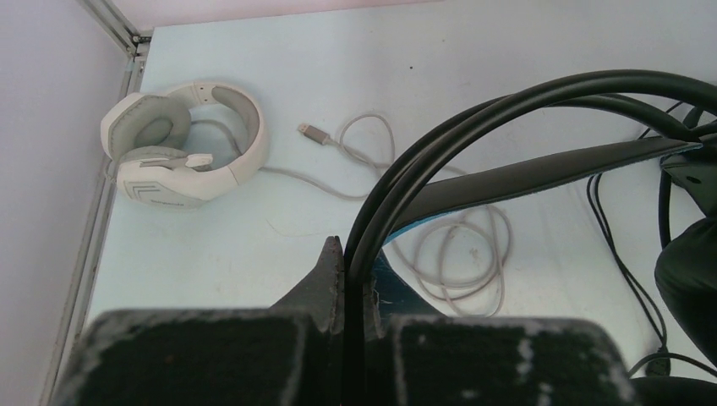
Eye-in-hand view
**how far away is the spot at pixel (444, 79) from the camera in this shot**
554 mm

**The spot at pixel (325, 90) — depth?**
563 mm

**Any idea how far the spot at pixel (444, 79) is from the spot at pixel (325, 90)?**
183 mm

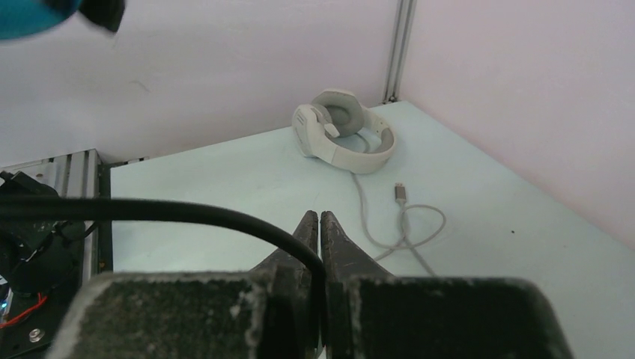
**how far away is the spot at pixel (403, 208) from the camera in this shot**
544 mm

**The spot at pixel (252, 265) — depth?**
451 mm

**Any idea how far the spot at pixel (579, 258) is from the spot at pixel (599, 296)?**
63 mm

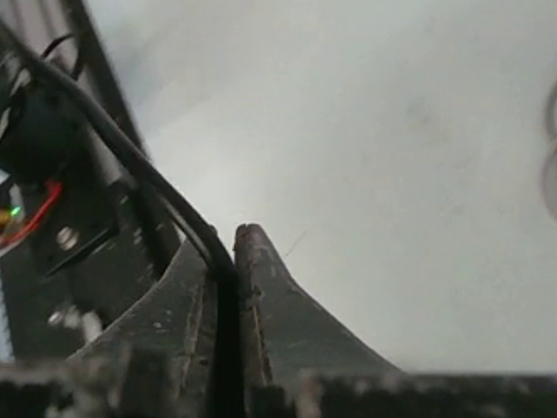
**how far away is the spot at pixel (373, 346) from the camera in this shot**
382 mm

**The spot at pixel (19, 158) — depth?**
500 mm

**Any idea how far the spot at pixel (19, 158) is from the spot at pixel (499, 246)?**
326 mm

